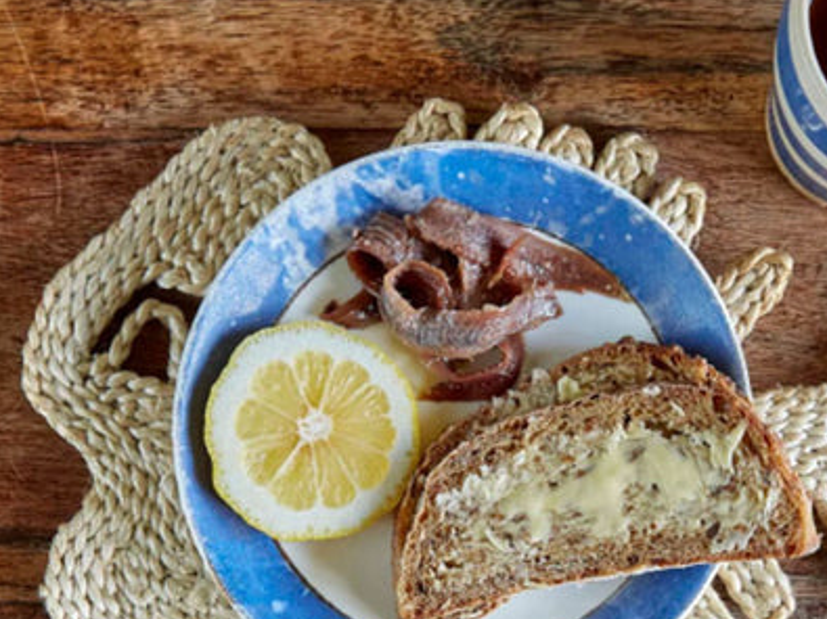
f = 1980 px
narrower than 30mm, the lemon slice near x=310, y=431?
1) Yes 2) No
2) No
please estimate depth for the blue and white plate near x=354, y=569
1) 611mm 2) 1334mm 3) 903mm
1) 611mm
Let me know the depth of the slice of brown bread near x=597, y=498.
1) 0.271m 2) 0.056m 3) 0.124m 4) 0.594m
4) 0.594m
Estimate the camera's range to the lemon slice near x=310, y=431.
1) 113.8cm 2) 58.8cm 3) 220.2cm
2) 58.8cm
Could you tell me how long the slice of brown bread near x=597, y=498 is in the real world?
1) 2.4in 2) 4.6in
2) 4.6in
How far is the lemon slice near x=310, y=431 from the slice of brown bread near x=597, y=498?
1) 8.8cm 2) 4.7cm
1) 8.8cm
